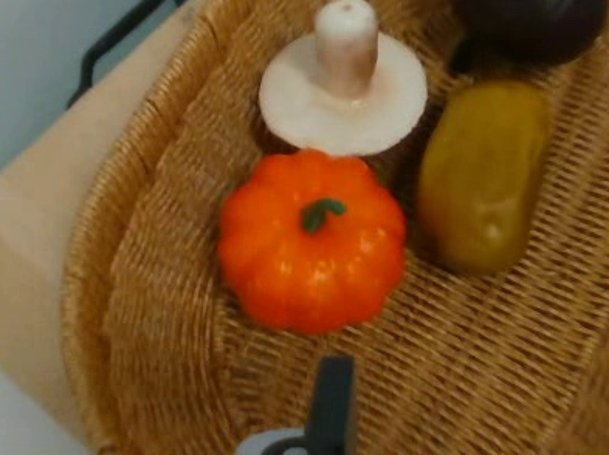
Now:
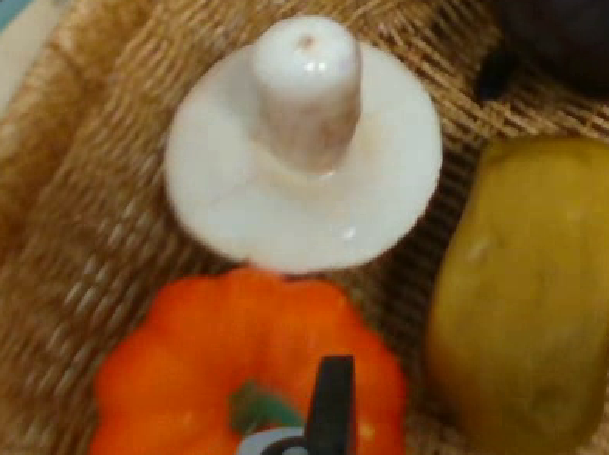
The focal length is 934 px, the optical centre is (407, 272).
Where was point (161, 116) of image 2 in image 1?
[254, 77]
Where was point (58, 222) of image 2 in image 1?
[195, 128]
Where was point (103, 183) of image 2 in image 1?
[220, 110]
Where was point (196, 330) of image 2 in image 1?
[280, 179]
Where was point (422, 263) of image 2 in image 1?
[416, 172]
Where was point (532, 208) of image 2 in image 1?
[480, 113]
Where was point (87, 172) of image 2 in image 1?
[213, 100]
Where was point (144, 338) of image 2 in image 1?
[250, 185]
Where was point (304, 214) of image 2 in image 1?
[343, 124]
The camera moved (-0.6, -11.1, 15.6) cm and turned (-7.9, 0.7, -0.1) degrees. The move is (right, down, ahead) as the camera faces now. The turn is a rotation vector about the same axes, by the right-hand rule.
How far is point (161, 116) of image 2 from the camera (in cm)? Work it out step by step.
Same point in image 1: (254, 77)
Lens distortion: small
Corrected for the turn = (254, 77) rotated by (7.9, -0.7, 0.1) degrees = (236, -63)
Shift in y = -63 - 116 = -179 px
Pixels from centre = -63 - 272 = -335 px
Depth = (focal length * move down - pixels from centre * move ahead) / shift = (934 * (-11.1) - (-335) * 15.6) / (-179) = (-10367.4 - (-5226)) / (-179) = -5141.4 / (-179) = 28.7 cm
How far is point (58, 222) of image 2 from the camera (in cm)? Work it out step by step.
Same point in image 1: (195, 128)
Lens distortion: small
Corrected for the turn = (195, 128) rotated by (7.9, -0.7, 0.1) degrees = (176, -9)
Shift in y = -9 - 222 = -231 px
Pixels from centre = -9 - 272 = -281 px
Depth = (focal length * move down - pixels from centre * move ahead) / shift = (934 * (-11.1) - (-281) * 15.6) / (-231) = (-10367.4 - (-4383.6)) / (-231) = -5983.8 / (-231) = 25.9 cm
